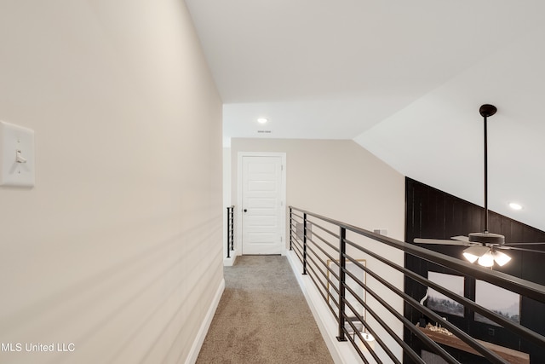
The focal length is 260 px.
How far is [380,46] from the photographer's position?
193 cm

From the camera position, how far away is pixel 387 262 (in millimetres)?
1265

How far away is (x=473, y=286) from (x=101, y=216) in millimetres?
6149

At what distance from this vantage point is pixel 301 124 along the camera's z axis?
4.01 metres

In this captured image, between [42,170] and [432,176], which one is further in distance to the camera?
[432,176]

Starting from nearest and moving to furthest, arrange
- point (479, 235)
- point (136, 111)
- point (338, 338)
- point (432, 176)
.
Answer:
point (136, 111)
point (338, 338)
point (479, 235)
point (432, 176)

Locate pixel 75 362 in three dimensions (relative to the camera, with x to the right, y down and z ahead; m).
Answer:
(-0.49, 0.44, 0.63)

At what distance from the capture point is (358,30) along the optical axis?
1755 mm

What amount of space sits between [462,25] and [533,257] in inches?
180

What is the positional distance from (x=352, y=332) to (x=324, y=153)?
358 cm

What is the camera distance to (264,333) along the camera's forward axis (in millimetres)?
2158

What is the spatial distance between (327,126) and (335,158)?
1.15 metres

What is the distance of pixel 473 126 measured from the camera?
9.45 feet

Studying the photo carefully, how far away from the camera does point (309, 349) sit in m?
1.96

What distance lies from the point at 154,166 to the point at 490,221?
5.72 meters

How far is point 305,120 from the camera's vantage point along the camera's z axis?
384 cm

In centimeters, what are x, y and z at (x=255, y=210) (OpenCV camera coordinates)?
(-34, 56, 500)

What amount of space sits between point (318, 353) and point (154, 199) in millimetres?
1657

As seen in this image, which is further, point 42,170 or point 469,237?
point 469,237

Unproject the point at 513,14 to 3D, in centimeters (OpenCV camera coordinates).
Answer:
(144, -100, 153)

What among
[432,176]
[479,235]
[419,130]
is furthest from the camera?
[432,176]

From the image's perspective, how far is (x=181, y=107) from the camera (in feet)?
4.91

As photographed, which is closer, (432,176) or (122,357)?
(122,357)
